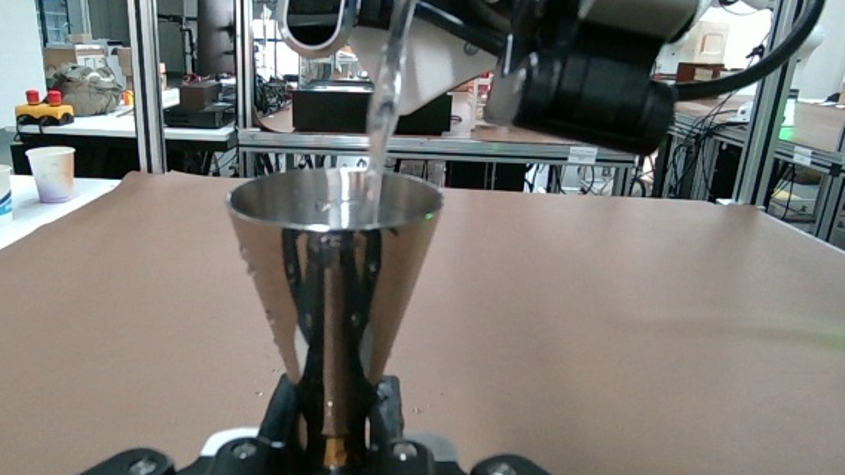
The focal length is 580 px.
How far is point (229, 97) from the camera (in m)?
2.009
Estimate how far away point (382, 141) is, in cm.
17.2
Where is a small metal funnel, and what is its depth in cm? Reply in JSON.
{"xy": [334, 267], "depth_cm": 10.4}
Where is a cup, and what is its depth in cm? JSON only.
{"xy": [51, 164], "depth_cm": 98.1}
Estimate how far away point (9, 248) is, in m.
0.759
